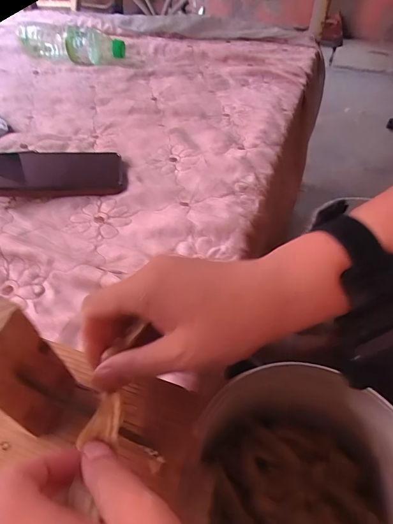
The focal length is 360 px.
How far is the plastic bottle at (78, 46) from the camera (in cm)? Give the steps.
Edge pixels: (17, 37), (126, 51)
Actual span ~ 22.1 cm
Span in the image = sqrt((126 - 17)**2 + (51 - 37)**2) = 110 px
Distance = focal length * actual span / span in the image = 360 * 22.1 / 110 = 72.3 cm
